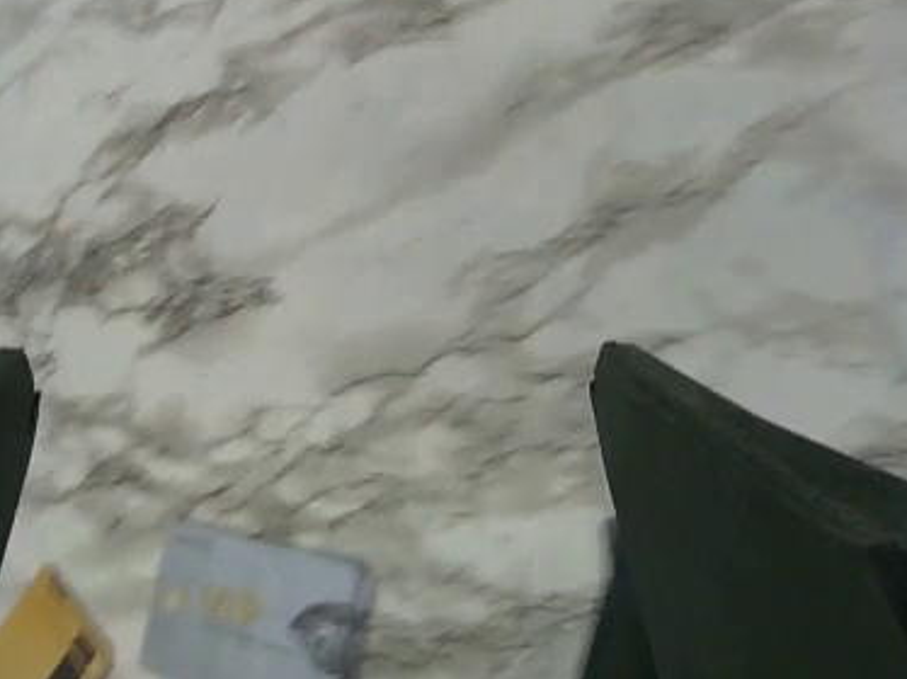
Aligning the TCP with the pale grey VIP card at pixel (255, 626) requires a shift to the left.
